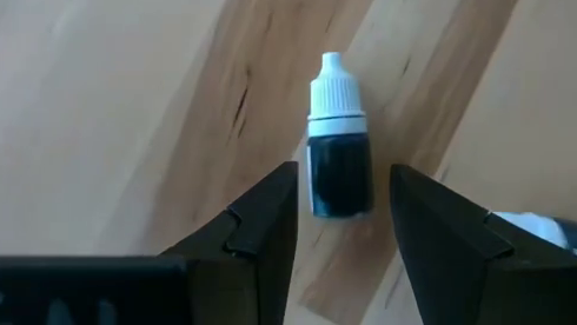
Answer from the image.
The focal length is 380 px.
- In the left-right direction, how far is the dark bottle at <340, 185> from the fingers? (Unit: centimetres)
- 0.3 cm left
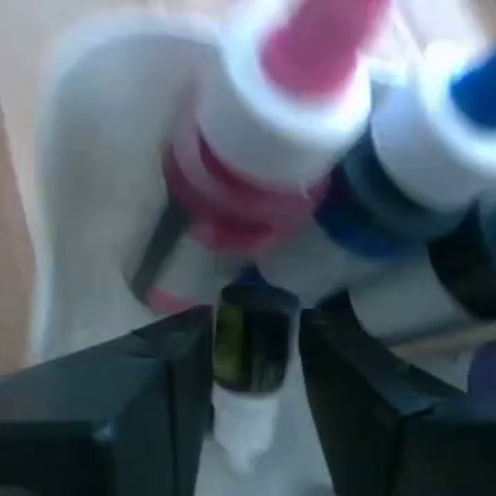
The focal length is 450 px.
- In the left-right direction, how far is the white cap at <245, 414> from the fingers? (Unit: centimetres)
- 0.3 cm left
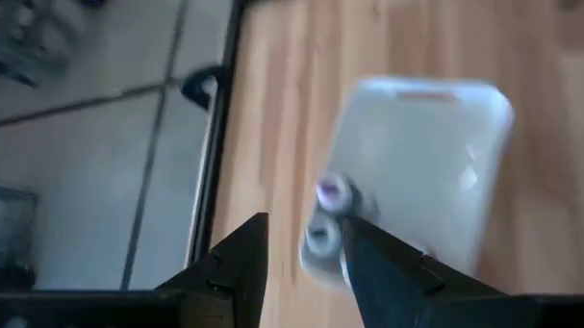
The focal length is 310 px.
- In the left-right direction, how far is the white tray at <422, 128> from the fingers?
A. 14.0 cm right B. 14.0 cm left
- A.
